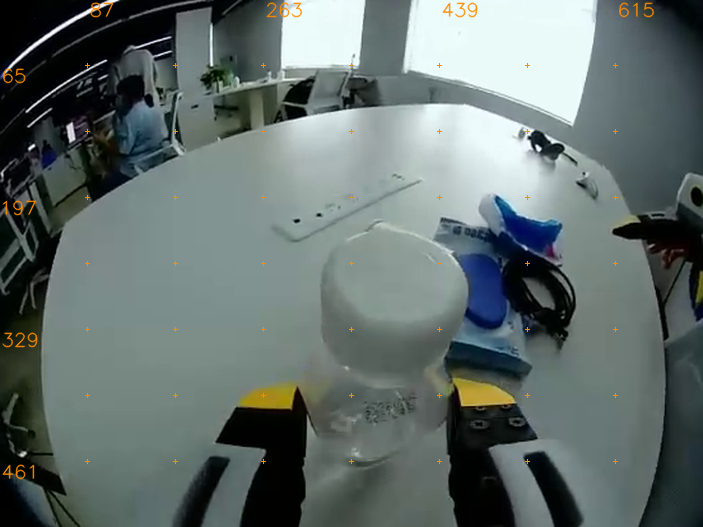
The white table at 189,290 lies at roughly 27.5cm from the camera.
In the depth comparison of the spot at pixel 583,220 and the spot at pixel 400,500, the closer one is the spot at pixel 400,500.
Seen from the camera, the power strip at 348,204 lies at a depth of 41.1cm.
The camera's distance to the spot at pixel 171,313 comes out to 24.9cm.
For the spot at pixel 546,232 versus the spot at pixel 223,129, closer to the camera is the spot at pixel 546,232.
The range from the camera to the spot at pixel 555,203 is 48.8cm.
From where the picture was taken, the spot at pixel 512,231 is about 32.5cm away.
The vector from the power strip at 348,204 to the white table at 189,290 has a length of 26.1cm.
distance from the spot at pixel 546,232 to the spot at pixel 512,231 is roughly 6.7cm
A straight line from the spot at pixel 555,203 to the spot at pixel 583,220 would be 8.3cm long.
